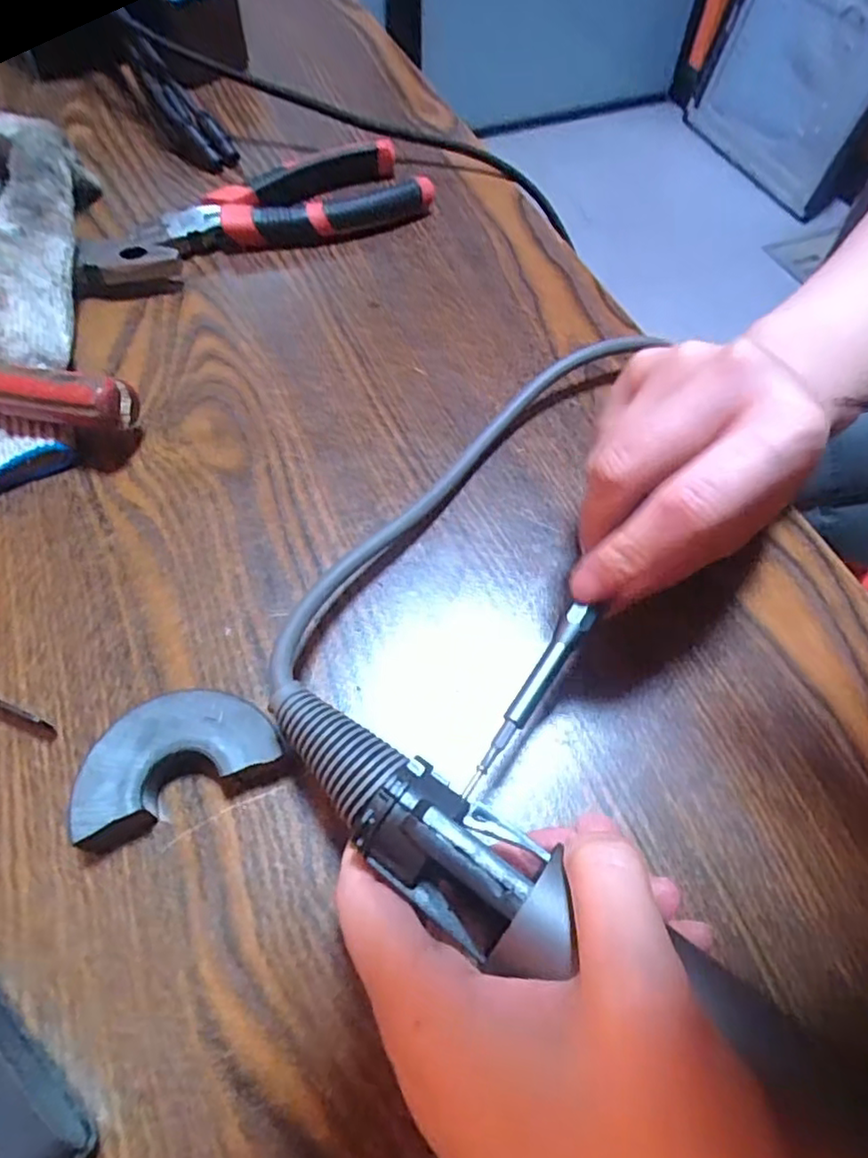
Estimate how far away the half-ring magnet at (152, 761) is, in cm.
20.1
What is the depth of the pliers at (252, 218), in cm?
33.8
